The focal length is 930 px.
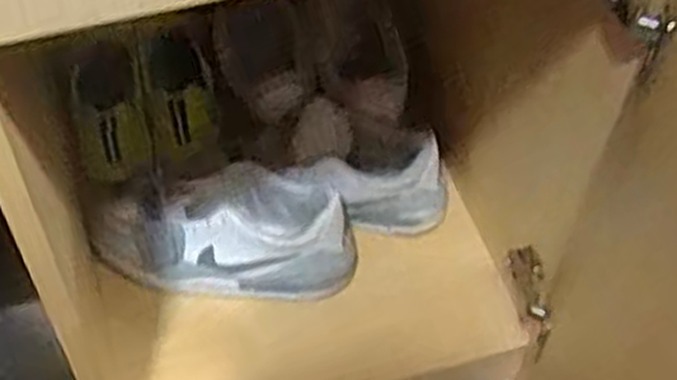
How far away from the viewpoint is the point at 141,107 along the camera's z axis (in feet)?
2.964

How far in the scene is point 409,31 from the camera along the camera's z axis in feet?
2.817

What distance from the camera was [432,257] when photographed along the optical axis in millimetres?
921

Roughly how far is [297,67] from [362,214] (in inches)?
6.01

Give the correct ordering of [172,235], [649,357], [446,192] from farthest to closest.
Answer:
1. [446,192]
2. [172,235]
3. [649,357]

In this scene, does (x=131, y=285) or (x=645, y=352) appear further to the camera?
(x=131, y=285)

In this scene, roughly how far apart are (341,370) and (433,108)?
26.0 cm

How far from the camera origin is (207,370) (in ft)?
2.740

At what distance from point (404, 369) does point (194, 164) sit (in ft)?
0.947

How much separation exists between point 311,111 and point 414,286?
199mm

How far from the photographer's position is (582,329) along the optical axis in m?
0.769

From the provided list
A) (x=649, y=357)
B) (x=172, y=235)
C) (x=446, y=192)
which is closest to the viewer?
(x=649, y=357)

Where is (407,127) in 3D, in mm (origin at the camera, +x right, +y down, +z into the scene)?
(66, -60, 900)

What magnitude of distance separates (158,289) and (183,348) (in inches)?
2.49

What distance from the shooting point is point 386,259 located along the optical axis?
3.026ft

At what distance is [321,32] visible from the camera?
867 millimetres

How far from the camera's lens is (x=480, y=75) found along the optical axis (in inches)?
33.82

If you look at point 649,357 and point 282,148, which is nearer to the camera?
point 649,357

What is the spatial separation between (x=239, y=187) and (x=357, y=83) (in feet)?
0.491

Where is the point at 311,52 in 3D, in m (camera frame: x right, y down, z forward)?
(-0.025, -0.129, 0.875)

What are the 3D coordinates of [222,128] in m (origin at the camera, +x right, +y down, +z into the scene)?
(-0.114, -0.060, 0.913)

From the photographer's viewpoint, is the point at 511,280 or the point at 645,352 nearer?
the point at 645,352

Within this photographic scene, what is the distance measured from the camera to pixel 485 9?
831mm
